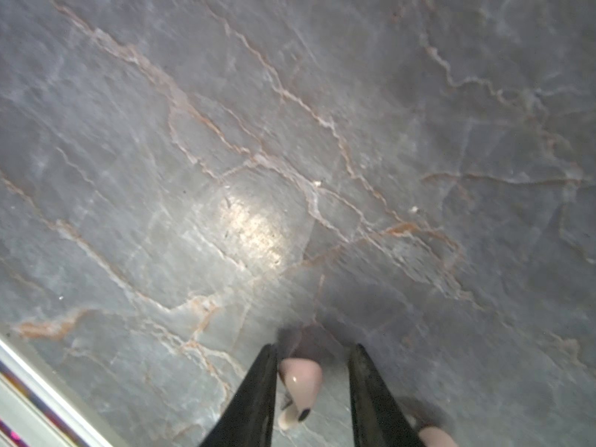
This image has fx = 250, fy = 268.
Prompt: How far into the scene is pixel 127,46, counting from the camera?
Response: From the lens, pixel 127,46 is about 89 millimeters away.

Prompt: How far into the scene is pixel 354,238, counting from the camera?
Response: From the lens, pixel 354,238 is about 87 millimeters away.

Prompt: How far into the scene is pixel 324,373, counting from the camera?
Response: From the lens, pixel 324,373 is about 100 millimeters away.

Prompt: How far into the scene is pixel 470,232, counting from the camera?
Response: From the lens, pixel 470,232 is about 80 millimeters away.

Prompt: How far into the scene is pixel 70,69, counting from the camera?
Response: From the lens, pixel 70,69 is about 94 millimeters away.

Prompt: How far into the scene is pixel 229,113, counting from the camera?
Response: From the lens, pixel 229,113 is about 87 millimeters away.

